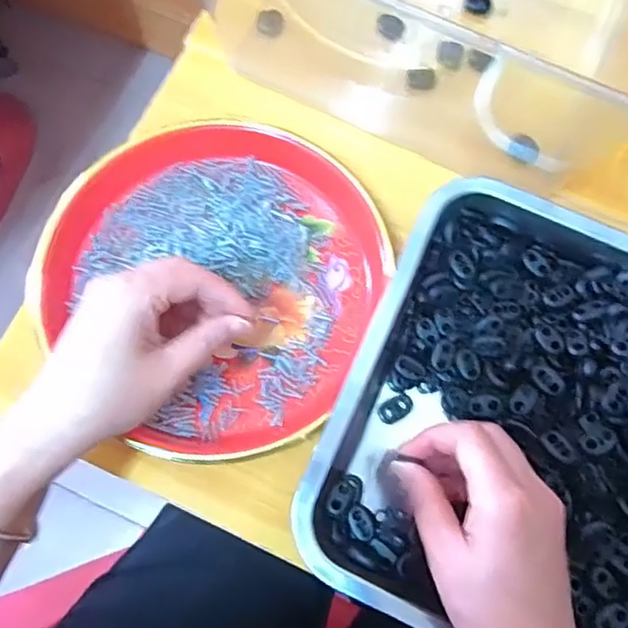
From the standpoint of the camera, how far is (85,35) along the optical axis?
1029 millimetres

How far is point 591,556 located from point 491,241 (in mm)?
202

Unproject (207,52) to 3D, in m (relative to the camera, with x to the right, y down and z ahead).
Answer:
(-0.082, -0.203, 0.467)

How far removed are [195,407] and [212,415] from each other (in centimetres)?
1.2

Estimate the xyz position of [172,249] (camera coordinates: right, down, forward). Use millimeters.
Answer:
(-94, -43, 402)

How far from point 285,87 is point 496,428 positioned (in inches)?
12.55

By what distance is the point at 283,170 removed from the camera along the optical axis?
432mm

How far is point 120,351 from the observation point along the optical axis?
0.282 meters

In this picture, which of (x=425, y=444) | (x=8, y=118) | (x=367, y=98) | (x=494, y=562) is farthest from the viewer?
(x=8, y=118)

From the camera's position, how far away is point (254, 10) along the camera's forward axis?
0.472 meters

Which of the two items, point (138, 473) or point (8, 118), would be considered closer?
point (138, 473)

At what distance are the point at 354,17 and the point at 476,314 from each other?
0.266 metres

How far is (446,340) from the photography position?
38.7 cm

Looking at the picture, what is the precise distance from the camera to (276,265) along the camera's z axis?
406mm

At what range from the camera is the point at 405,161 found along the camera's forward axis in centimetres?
46.6

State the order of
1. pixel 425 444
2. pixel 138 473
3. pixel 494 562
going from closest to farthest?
pixel 494 562
pixel 425 444
pixel 138 473

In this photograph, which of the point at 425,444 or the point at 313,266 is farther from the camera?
the point at 313,266

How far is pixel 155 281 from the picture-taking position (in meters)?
0.295

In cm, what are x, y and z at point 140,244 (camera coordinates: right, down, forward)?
(-11.8, -4.7, 41.1)

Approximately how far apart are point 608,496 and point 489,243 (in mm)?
173

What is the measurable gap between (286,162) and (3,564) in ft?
0.991

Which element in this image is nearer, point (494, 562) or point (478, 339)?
point (494, 562)

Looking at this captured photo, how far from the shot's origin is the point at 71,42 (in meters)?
1.032
